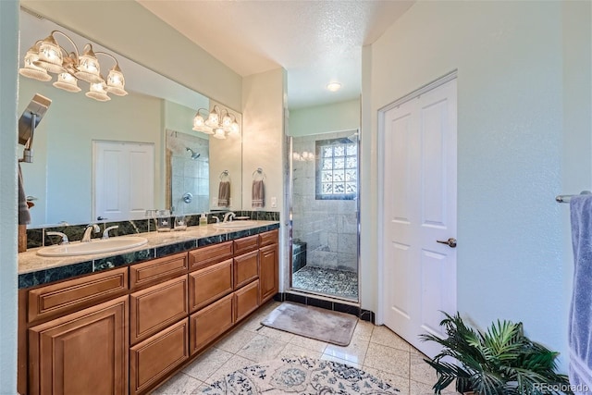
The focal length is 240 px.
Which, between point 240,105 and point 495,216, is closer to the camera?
point 495,216

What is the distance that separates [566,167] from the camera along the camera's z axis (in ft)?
3.53

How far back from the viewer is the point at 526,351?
3.58ft

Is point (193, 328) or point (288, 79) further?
point (288, 79)

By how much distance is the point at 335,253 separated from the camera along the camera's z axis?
3.84m

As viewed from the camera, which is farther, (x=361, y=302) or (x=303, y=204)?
(x=303, y=204)

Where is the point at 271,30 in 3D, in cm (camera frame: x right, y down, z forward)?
(-22, -150, 220)

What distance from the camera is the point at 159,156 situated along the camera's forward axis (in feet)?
7.15

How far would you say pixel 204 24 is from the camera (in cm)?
213

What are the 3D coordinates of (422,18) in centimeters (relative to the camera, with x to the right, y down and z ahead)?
(92, -131, 179)

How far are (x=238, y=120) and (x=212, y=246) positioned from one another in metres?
1.74

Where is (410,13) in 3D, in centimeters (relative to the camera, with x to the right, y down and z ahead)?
(89, -143, 189)

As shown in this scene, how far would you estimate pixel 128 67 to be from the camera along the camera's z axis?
6.15ft

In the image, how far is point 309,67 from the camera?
2.81 metres

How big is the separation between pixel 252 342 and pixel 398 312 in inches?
50.3

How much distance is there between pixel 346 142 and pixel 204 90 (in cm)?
208

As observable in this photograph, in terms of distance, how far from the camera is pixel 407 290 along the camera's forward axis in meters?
2.04

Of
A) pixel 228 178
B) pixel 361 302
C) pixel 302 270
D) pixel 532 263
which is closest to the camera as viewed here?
pixel 532 263

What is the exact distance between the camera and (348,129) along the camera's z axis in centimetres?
377

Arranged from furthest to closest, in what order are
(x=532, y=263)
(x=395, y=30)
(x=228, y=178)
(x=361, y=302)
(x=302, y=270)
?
1. (x=302, y=270)
2. (x=228, y=178)
3. (x=361, y=302)
4. (x=395, y=30)
5. (x=532, y=263)

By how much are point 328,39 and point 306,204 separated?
2.34 metres

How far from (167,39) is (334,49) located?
1.55m

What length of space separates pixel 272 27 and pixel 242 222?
1920mm
